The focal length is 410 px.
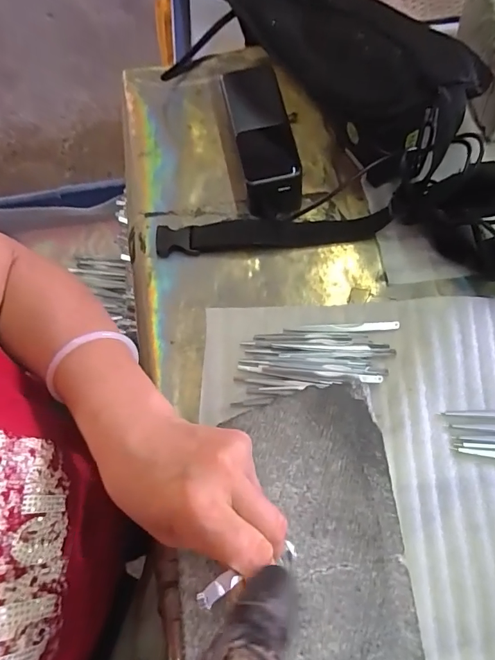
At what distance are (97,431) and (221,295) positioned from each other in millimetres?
183

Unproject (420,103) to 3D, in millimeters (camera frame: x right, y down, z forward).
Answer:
(145, -180, 338)

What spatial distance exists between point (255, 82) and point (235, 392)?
30.0 cm

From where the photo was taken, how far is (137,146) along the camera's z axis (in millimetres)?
468

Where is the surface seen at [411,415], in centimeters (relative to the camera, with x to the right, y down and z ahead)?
(14.2, 7.5, 32.2)

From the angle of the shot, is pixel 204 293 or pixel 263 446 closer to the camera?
pixel 263 446

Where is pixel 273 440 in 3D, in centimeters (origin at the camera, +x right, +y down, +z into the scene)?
(2.2, 8.2, 28.3)

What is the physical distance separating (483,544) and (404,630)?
10.4 centimetres

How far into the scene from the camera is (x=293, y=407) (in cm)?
28.9

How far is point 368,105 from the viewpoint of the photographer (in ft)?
1.17

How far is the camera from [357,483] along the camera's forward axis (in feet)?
0.86

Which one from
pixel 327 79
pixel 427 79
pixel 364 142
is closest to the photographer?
pixel 427 79

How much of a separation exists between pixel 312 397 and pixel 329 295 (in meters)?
0.12

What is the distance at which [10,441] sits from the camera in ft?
0.79

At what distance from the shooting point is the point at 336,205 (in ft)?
1.36

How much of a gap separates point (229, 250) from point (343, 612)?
314 millimetres

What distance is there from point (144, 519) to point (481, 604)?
0.26 m

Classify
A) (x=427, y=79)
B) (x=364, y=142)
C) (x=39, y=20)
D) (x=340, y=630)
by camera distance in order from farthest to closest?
(x=39, y=20) > (x=364, y=142) > (x=427, y=79) > (x=340, y=630)

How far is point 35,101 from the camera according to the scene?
1.34 meters

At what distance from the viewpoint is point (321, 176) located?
17.19 inches

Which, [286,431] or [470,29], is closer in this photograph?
[286,431]

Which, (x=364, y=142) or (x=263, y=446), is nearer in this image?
(x=263, y=446)

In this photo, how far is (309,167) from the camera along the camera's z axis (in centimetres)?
43.4
